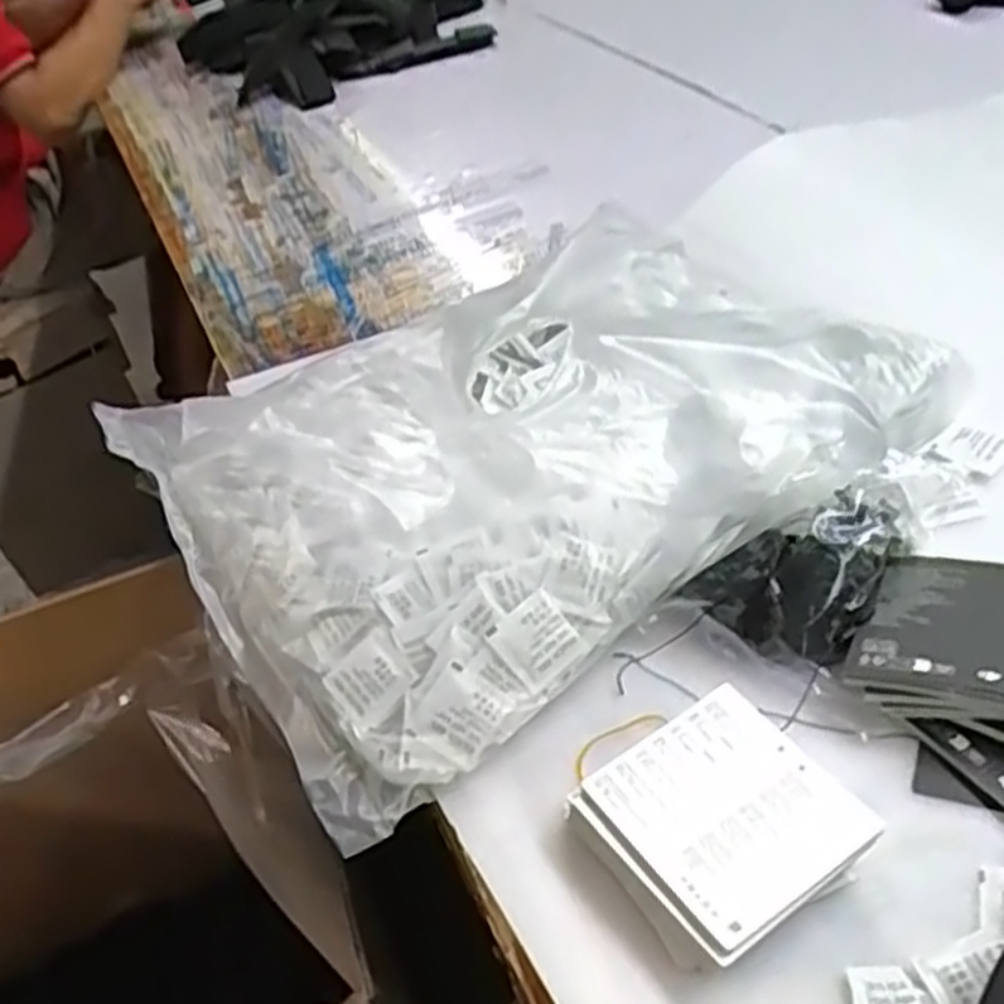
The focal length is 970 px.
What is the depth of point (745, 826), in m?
0.426
